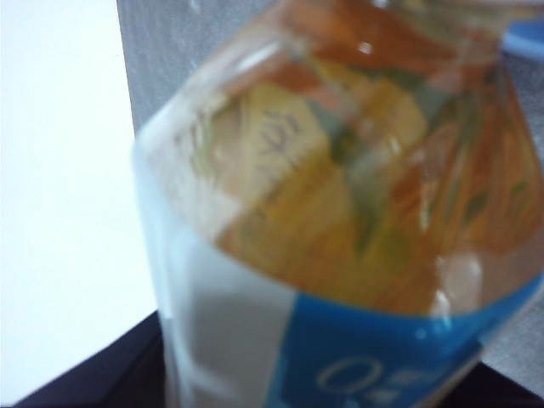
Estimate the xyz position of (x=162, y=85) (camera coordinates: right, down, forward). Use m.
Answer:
(-0.152, -0.157, 0.510)

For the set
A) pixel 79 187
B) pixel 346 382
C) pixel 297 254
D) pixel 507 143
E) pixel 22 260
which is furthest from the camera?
pixel 79 187

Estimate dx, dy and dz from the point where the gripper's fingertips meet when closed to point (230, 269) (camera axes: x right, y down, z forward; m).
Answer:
(-0.024, 0.001, 0.059)

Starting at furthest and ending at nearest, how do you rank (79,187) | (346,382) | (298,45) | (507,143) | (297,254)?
(79,187)
(298,45)
(297,254)
(507,143)
(346,382)

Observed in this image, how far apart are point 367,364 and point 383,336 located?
0.44 inches

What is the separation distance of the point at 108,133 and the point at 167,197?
494 millimetres

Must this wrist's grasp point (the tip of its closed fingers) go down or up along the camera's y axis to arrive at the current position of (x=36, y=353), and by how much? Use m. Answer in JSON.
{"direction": "down", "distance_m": 0.212}

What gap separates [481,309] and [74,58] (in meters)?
0.560

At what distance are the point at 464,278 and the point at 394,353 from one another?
10.1cm

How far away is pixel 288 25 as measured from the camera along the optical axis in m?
0.225

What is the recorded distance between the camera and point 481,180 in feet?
0.556

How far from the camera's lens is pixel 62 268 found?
0.643 metres

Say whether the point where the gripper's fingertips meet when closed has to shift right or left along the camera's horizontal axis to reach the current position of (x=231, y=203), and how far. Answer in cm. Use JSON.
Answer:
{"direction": "left", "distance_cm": 2.6}

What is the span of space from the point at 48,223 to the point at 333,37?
593 millimetres

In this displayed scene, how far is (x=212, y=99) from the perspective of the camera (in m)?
0.236

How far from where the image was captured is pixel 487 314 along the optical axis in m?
0.171

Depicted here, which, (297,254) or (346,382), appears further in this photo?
(297,254)

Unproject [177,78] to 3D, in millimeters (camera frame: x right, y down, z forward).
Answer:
(-122, -153, 468)

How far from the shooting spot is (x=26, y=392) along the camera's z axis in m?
0.627

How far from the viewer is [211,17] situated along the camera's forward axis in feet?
1.180

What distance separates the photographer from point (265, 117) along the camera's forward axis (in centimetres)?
22.2

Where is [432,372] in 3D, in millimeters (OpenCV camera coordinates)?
(31, 34, 78)

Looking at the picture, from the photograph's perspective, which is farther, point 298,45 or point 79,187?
point 79,187

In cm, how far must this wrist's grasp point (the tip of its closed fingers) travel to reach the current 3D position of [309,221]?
8.0

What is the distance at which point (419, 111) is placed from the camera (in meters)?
0.182

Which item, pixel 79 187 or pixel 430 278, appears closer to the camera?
pixel 430 278

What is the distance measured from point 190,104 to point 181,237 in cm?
9.1
